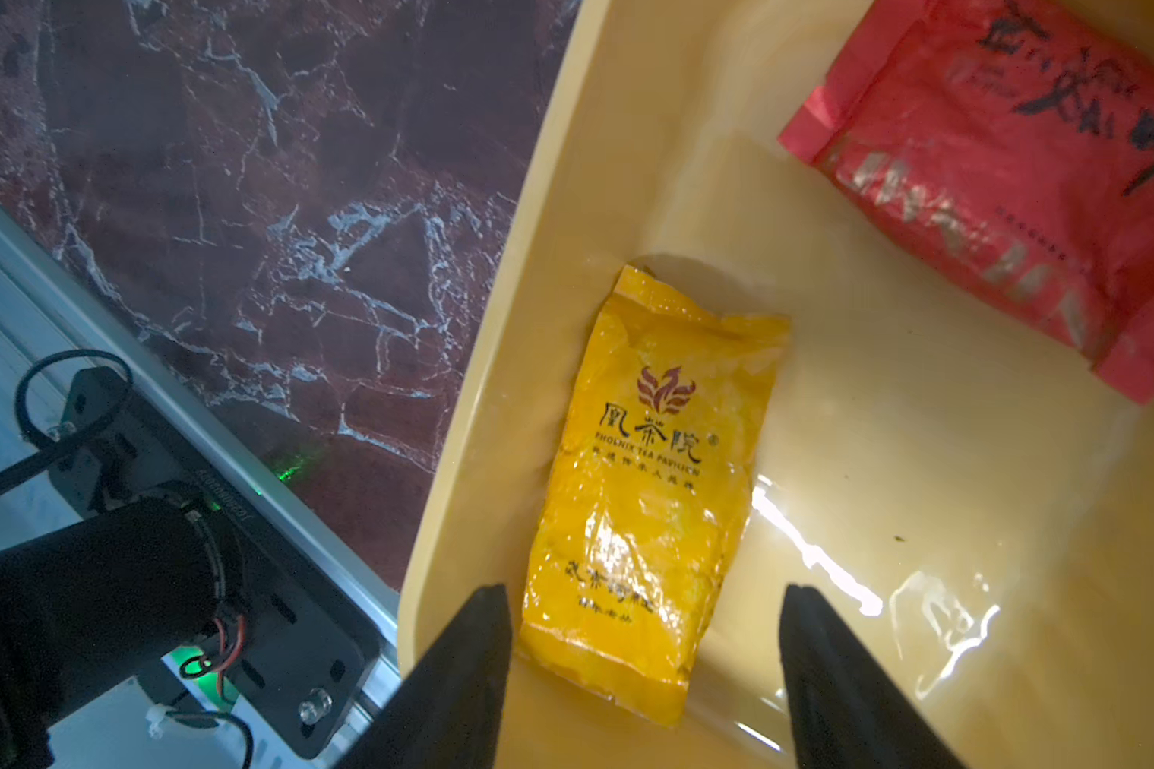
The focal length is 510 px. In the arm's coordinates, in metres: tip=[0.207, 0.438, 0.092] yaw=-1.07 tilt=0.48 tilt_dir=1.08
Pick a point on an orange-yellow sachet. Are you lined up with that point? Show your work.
Orange-yellow sachet: at (652, 495)
Where the gripper would land: (690, 512)
Error right in the picture: about -0.011 m
Error up in the picture: about 0.004 m
Picture right, in the arm's axes = (cos(yaw), sin(yaw)) = (cos(-1.07), sin(-1.07)) = (0.480, -0.877)
Picture up, in the arm's axes = (-sin(yaw), cos(yaw)) = (0.877, 0.480)
Move = error right * picture right + error up * picture up = -0.011 * (0.480, -0.877) + 0.004 * (0.877, 0.480) = (-0.002, 0.012) m
New position = tip + move = (0.207, 0.438) + (-0.002, 0.012) = (0.205, 0.450) m
Length of the move = sqrt((-0.002)^2 + 0.012^2) = 0.012 m
Lined up (within 0.02 m)? 0.012 < 0.02, so yes
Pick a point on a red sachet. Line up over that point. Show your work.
Red sachet: at (1062, 163)
Where the gripper would land: (690, 512)
Error right in the picture: about 0.078 m
Error up in the picture: about 0.080 m
Picture right, in the arm's axes = (cos(yaw), sin(yaw)) = (cos(-1.07), sin(-1.07)) = (0.480, -0.877)
Picture up, in the arm's axes = (-sin(yaw), cos(yaw)) = (0.877, 0.480)
Move = error right * picture right + error up * picture up = 0.078 * (0.480, -0.877) + 0.080 * (0.877, 0.480) = (0.108, -0.030) m
New position = tip + move = (0.207, 0.438) + (0.108, -0.030) = (0.315, 0.408) m
Length of the move = sqrt(0.108^2 + (-0.030)^2) = 0.112 m
Already lined up (within 0.02 m)? 0.112 >= 0.02, so no
